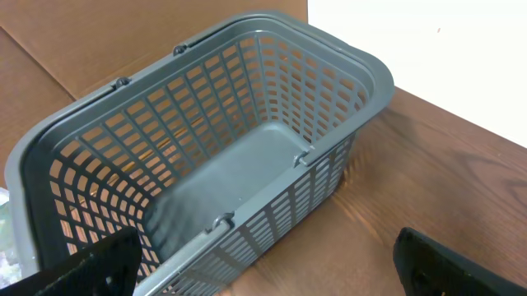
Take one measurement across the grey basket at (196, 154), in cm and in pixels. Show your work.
Actual size ≈ 42.1 cm
Edges: (22, 265), (383, 65)
Size in the image = √((383 − 22)² + (265 − 65)²) = 413 px
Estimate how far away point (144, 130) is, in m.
0.445
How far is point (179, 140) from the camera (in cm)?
48.8
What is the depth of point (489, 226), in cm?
45.6
